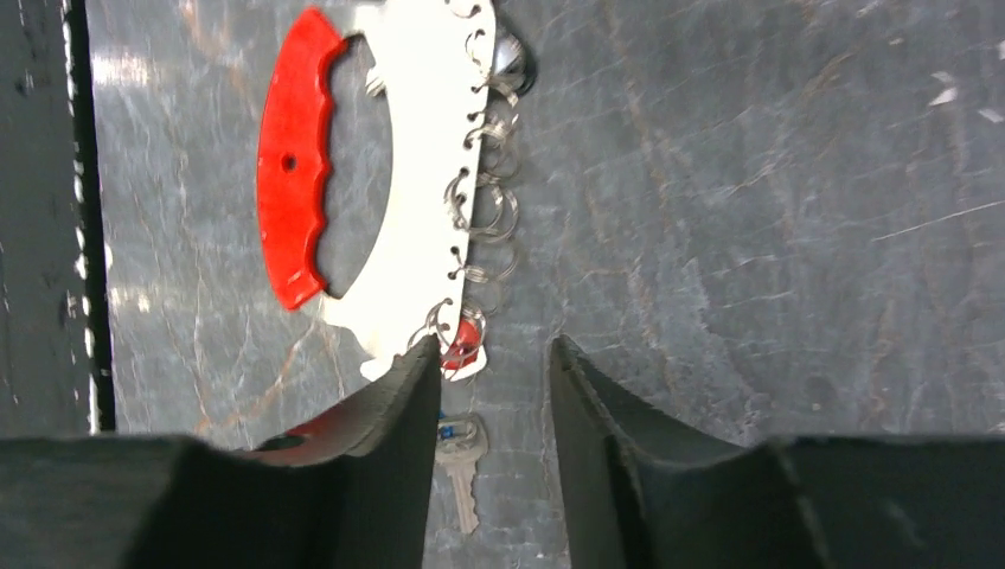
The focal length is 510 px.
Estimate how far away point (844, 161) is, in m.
0.19
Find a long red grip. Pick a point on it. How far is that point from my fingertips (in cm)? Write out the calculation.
Where the fingertips would meet: pixel (494, 344), depth ≈ 15.0 cm
Long red grip: pixel (294, 168), depth ≈ 20.2 cm
Forward = object depth - fingertip depth = 20.2 - 15.0 = 5.2 cm
Right of the fingertips ≈ -8.0 cm
Down from the fingertips ≈ -6.3 cm
Total distance = √(forward² + right² + down²) = √(5.2² + (-8.0)² + (-6.3)²) = 11.4 cm
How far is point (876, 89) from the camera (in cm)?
18.4
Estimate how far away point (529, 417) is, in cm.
21.1
